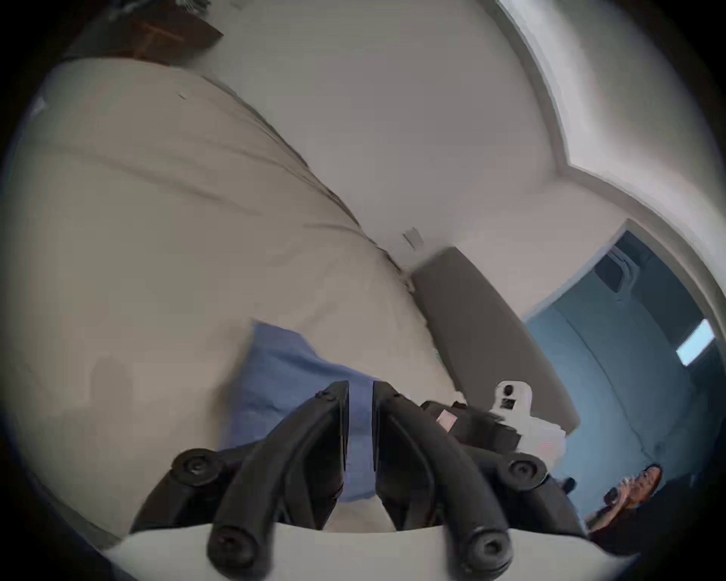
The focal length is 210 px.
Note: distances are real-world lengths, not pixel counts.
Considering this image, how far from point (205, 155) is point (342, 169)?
3.271 ft

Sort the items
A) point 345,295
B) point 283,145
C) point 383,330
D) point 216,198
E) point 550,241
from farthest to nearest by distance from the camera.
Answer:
point 550,241 > point 283,145 > point 383,330 > point 345,295 > point 216,198

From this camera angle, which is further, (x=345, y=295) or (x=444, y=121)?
(x=444, y=121)

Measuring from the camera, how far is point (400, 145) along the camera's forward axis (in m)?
1.13

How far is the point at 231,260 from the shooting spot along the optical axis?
0.915 ft

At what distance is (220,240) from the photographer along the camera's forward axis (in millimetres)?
274

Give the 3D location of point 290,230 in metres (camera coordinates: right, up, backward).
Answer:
(-0.182, 0.153, -0.504)

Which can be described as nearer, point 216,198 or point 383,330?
point 216,198

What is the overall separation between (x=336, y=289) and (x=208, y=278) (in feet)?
1.10

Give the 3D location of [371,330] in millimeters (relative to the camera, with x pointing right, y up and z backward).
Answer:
(21, -104, -561)

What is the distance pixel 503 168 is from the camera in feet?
4.06

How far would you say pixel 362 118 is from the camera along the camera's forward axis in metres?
1.00

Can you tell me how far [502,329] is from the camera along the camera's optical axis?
3.240 ft

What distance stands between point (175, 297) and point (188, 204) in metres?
0.17

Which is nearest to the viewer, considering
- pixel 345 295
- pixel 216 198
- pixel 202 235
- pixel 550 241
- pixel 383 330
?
pixel 202 235

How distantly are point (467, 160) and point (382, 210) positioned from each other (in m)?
0.72

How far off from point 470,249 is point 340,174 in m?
1.15

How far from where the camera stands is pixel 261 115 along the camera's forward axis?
2.911ft

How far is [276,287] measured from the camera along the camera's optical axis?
0.34 metres

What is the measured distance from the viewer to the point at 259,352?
23.1 cm

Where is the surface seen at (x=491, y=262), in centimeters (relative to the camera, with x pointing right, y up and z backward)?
(95.3, 21.7, -141.2)

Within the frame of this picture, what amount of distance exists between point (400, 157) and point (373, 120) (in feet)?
0.95

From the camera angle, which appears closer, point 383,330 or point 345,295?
point 345,295
